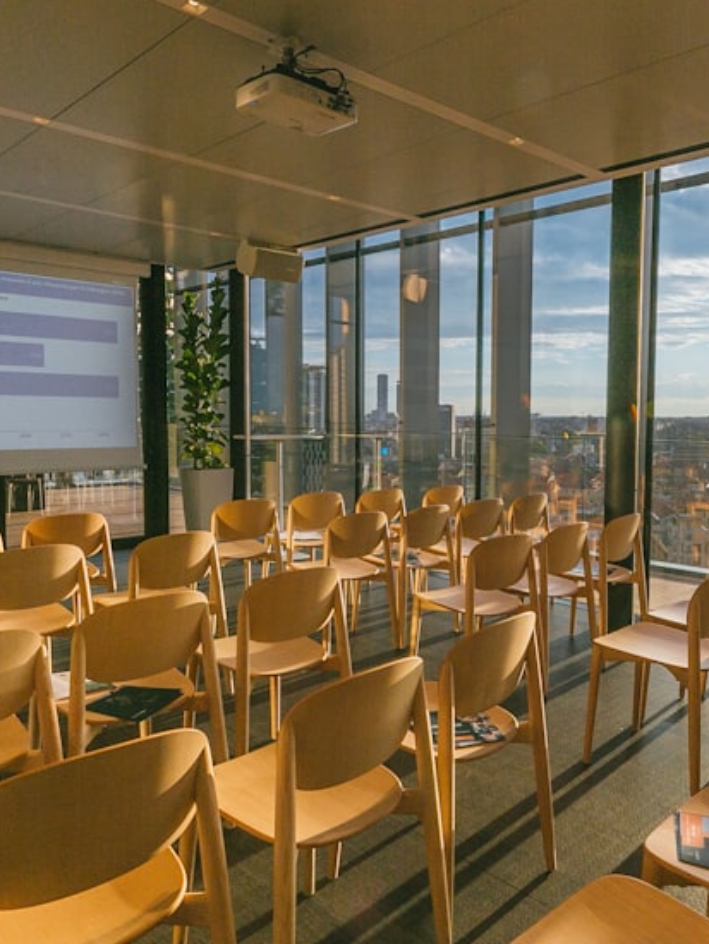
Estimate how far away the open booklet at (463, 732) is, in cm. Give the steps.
Edges: (434, 730), (504, 732)
Physical span: about 22.1 cm
Apparent span = sqrt((504 - 434)^2 + (732 - 730)^2) = 70 px
Focal length: about 720 px
Distance = focal length * physical span / apparent span = 720 * 22.1 / 70 = 227.3 cm
